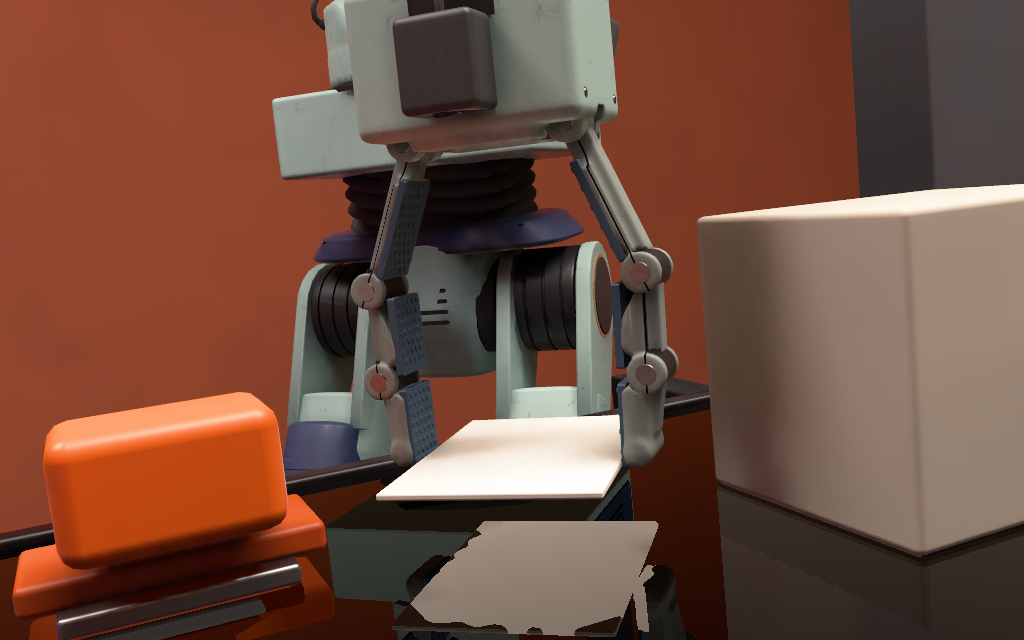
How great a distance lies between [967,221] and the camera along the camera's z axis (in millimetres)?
334

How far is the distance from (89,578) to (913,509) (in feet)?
0.947

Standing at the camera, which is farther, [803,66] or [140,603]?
[803,66]

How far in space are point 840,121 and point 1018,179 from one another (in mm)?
2276

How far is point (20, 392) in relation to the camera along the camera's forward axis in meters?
2.149

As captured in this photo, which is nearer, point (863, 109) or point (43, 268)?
point (863, 109)

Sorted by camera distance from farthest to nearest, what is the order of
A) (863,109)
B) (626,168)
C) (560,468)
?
(626,168)
(863,109)
(560,468)

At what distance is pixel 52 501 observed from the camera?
0.312 meters

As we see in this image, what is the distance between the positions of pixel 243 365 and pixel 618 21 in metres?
1.356

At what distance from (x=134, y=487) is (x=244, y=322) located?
2.080 metres

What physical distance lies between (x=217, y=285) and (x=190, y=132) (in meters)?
0.356

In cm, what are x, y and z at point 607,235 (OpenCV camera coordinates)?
(3.7, -3.3, 38.3)

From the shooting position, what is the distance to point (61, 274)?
7.105 ft

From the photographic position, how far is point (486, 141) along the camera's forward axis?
383 mm

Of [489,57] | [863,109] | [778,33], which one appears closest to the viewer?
[489,57]

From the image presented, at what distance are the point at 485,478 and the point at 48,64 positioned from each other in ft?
6.870

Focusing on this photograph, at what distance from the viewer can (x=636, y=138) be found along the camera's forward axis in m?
2.733

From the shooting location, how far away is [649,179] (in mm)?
2759

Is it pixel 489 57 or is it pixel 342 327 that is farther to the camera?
pixel 342 327

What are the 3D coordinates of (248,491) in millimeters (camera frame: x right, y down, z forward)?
(-89, 58, 333)

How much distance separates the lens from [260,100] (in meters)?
2.313

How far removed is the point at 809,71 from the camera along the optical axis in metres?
2.960

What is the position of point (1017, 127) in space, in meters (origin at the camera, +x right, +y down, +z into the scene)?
(0.445, -0.169, 0.865)
